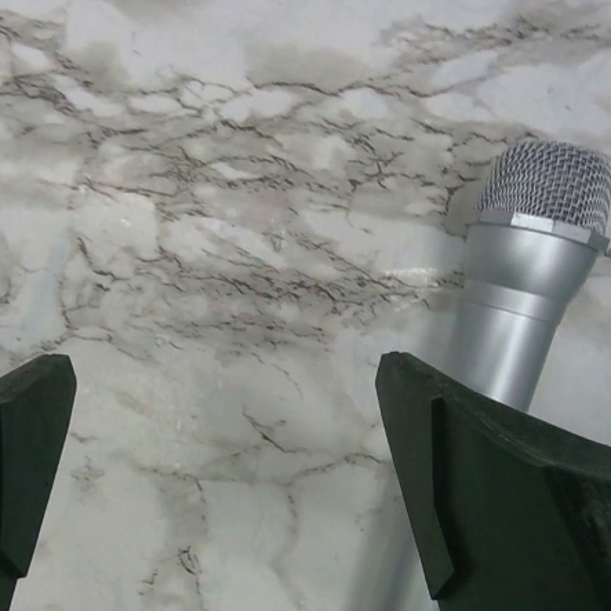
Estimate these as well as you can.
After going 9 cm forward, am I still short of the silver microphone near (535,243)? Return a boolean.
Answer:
False
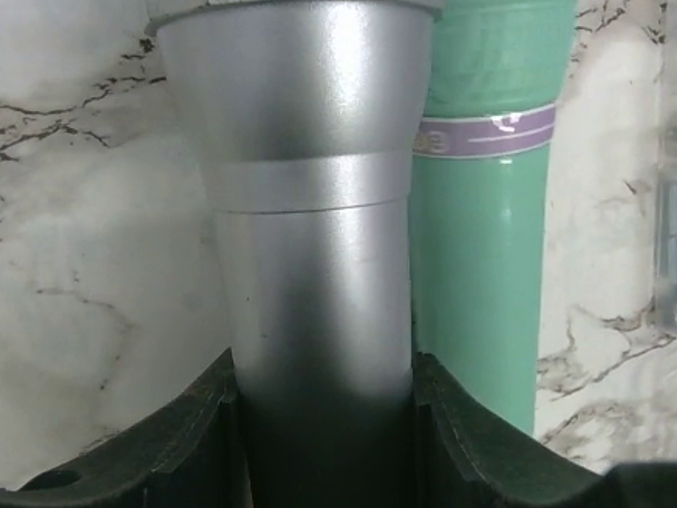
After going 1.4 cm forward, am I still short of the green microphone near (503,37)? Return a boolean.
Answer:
True
